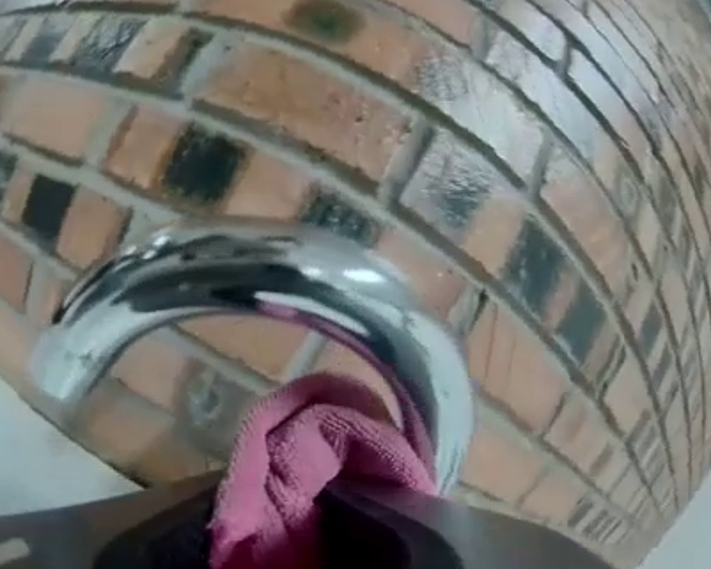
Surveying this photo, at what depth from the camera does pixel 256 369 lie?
14.0 cm

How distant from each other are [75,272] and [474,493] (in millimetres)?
342

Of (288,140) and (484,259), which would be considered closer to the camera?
(288,140)

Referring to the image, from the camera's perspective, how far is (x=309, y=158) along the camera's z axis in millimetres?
138

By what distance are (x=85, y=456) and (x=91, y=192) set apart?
7.86 inches

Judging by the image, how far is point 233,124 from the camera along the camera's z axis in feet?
0.421

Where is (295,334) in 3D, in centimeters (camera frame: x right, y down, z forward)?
(-3.3, 2.7, 14.3)

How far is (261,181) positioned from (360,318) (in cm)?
10.9

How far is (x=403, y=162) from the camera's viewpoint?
0.148 metres

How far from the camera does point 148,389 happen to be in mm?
127

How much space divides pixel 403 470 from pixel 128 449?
0.641ft

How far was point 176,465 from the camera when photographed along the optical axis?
0.133 m

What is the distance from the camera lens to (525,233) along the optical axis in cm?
16.6

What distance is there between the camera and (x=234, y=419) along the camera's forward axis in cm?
14.0

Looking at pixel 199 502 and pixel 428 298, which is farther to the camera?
pixel 428 298

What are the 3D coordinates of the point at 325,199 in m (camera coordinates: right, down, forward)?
(-0.015, -0.045, 0.141)

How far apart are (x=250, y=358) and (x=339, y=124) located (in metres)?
0.138

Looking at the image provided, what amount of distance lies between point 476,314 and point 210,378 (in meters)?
0.165

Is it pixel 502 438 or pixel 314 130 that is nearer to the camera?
pixel 314 130

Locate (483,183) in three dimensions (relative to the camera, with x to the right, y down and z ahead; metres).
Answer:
(0.075, -0.060, 0.158)

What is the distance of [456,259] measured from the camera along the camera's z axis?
158 mm
